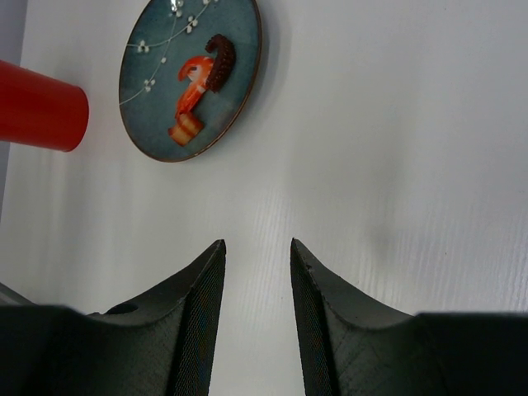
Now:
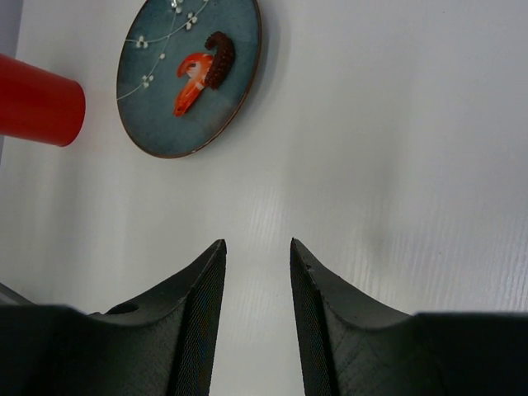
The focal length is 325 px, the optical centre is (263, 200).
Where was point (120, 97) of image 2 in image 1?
[122, 102]
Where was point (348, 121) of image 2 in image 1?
[350, 122]
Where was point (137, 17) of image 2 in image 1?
[138, 22]
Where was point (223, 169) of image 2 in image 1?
[225, 172]
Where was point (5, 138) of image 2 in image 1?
[10, 145]
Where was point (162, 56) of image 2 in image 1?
[163, 60]
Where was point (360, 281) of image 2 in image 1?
[365, 282]
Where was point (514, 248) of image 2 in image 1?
[522, 248]
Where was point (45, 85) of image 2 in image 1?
[49, 91]
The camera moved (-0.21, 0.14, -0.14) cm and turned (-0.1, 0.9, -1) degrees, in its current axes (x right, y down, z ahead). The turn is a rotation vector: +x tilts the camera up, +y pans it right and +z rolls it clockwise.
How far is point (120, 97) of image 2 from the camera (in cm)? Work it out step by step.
In image 1: (122, 102)
Lens distortion: small
Without the rotation = (122, 102) rotated by (0.1, -0.9, 1) degrees = (118, 98)
Shift in x = 118 - 120 = -2 px, too small to triangulate
Depth by eye ≈ 39.9 cm
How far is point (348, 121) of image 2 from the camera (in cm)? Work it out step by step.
In image 1: (350, 122)
Lens distortion: small
Without the rotation = (350, 122) rotated by (0.1, -0.9, 1) degrees = (346, 123)
Shift in x = 346 - 348 = -2 px, too small to triangulate
Depth by eye ≈ 27.6 cm
